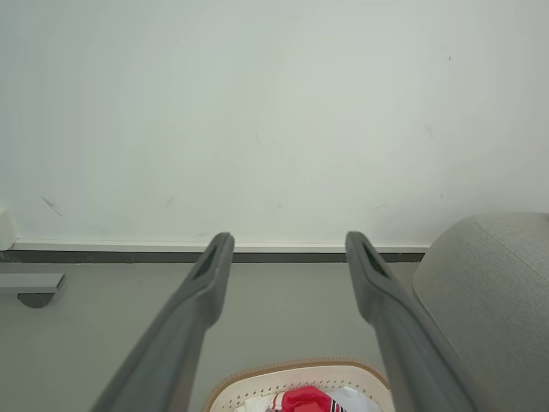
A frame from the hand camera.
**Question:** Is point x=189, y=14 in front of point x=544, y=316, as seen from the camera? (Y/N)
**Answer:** N

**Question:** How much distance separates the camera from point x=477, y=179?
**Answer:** The depth is 811 mm.

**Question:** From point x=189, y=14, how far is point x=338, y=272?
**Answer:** It's about 750 mm.

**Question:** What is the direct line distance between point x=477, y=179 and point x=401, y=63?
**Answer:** It comes to 447 mm.

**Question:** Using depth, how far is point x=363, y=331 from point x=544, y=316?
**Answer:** They're about 379 mm apart.

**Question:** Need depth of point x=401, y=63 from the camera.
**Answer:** Close to 617 mm.

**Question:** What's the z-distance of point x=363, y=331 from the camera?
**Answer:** Estimated at 687 mm.

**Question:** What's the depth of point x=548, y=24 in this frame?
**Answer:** Point x=548, y=24 sits about 609 mm away.

